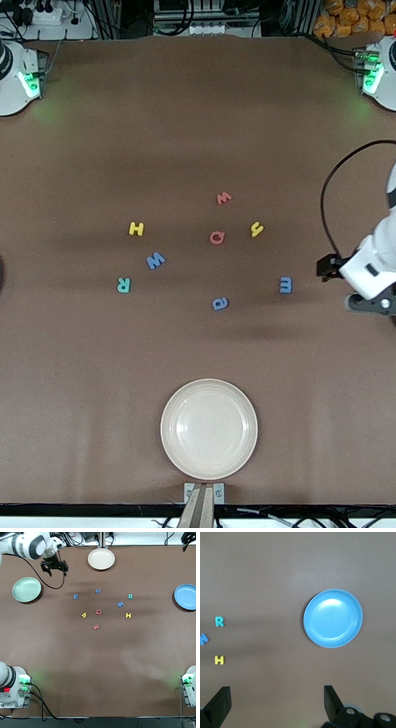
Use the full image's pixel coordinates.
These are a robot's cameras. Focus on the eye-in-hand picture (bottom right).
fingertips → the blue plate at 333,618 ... 430 mm
